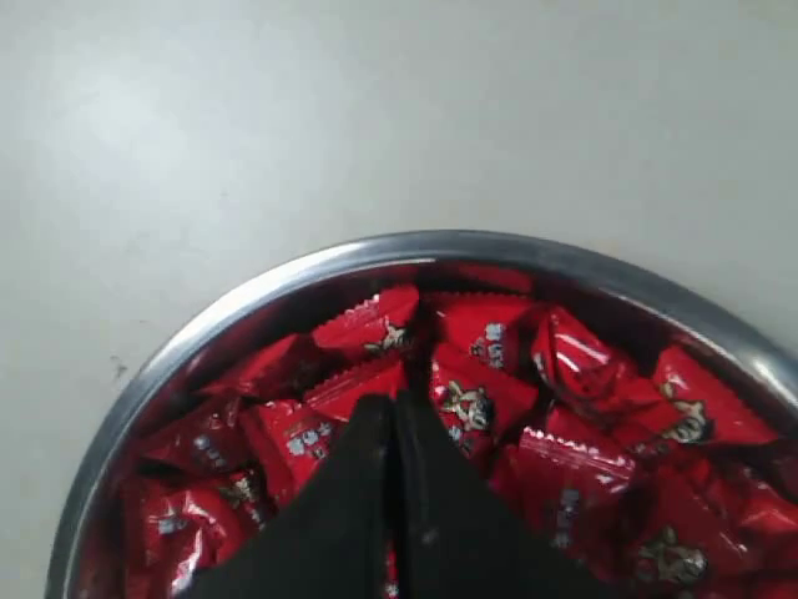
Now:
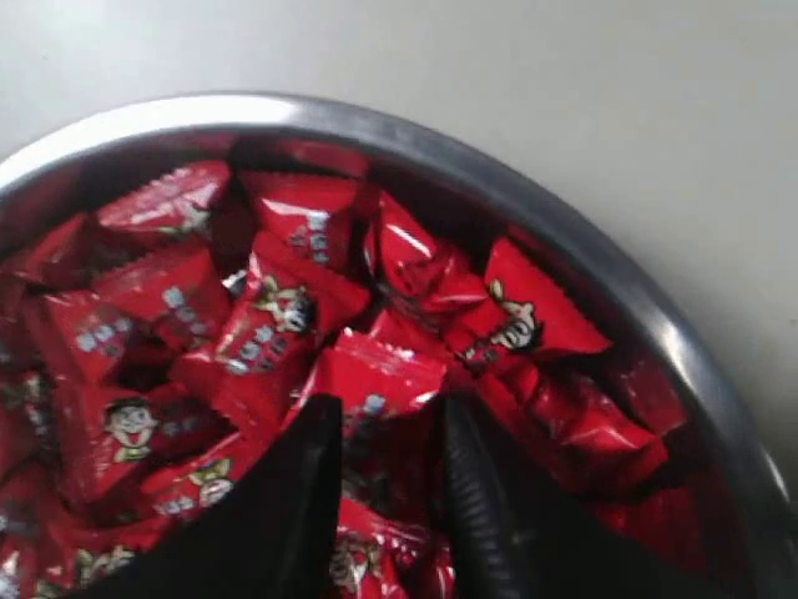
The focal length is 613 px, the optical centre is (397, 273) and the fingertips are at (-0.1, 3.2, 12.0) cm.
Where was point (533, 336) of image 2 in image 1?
[703, 431]
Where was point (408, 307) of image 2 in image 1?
[586, 408]
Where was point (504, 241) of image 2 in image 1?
[674, 348]
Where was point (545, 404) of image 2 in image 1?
[717, 492]
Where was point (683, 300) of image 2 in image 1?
out of view
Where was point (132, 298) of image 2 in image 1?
[336, 406]
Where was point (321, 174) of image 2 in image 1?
[493, 291]
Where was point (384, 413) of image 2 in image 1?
[580, 505]
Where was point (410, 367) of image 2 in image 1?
[597, 462]
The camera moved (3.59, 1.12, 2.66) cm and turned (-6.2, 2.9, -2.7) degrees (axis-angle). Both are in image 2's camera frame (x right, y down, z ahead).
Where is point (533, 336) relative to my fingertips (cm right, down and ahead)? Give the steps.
Match in image 1: (703, 431)
Lens distortion: small
Without the rotation = (703, 431) rotated by (6.2, -2.9, 2.7) degrees = (653, 372)
Parallax in x = 653 − 533 = 120 px
Pixels from centre = 653 − 397 = 256 px
Depth = (focal length × move right − pixels from centre × move ahead) ÷ parallax = (613 × 3.59 − 256 × 2.66) ÷ 120 = (2200.67 − 680.96) ÷ 120 = 1519.71 ÷ 120 = 12.7 cm
Right of the camera = (x − centre x) × depth ÷ focal length = (533 − 397) × 12.7 ÷ 613 = 2.8 cm
Down from the camera = (y − centre y) × depth ÷ focal length = (336 − 273) × 12.7 ÷ 613 = 1.3 cm
Offset = (right, down, depth) − fingertips = (2.8, 1.3, 12.7) − (-0.1, 3.2, 12.0) = (2.9, -1.9, 0.7) cm
If I closed now, would that point be between the fingertips? maybe
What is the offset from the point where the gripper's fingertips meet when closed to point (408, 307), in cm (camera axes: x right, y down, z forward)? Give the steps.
Match in image 1: (586, 408)
Lens distortion: small
Without the rotation = (586, 408) rotated by (6.2, -2.9, 2.7) degrees = (545, 346)
Parallax in x = 545 − 408 = 137 px
Pixels from centre = 545 − 397 = 148 px
Depth = (focal length × move right − pixels from centre × move ahead) ÷ parallax = (613 × 3.59 − 148 × 2.66) ÷ 137 = (2200.67 − 393.68) ÷ 137 = 1806.99 ÷ 137 = 13.2 cm
Right of the camera = (x − centre x) × depth ÷ focal length = (408 − 397) × 13.2 ÷ 613 = 0.2 cm
Down from the camera = (y − centre y) × depth ÷ focal length = (307 − 273) × 13.2 ÷ 613 = 0.7 cm
Offset = (right, down, depth) − fingertips = (0.2, 0.7, 13.2) − (-0.1, 3.2, 12.0) = (0.3, -2.5, 1.2) cm
If I closed now, would that point be between the fingertips? no
